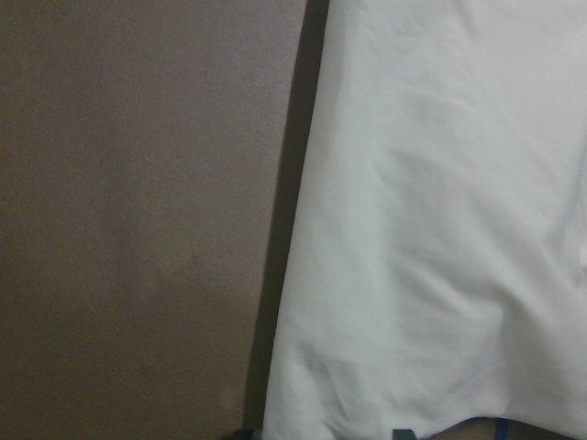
**Question:** When you look at this picture and think about how far things are from the camera, which would you say is nearer, the surface at x=102, y=376 or the surface at x=491, y=405?
**Answer:** The surface at x=102, y=376.

**Question:** Which sits closer to the camera, the surface at x=7, y=102 or the surface at x=256, y=227, in this frame?
**Answer:** The surface at x=7, y=102.

**Question:** Tell me how far into the scene the surface at x=426, y=423 sits, measured from the camera.
**Answer:** 17.5cm.

**Question:** what depth is the surface at x=240, y=269 at
**Answer:** 15.6cm.

**Question:** Is the surface at x=131, y=55 more distant from the camera than 6cm? True or false?
**Answer:** True.

**Question:** how far is the surface at x=256, y=227 from the surface at x=7, y=102 in real life
**Answer:** 8.7cm.

**Question:** What's the length of the vector from the surface at x=240, y=269 to the surface at x=102, y=376?
**Answer:** 5.6cm.

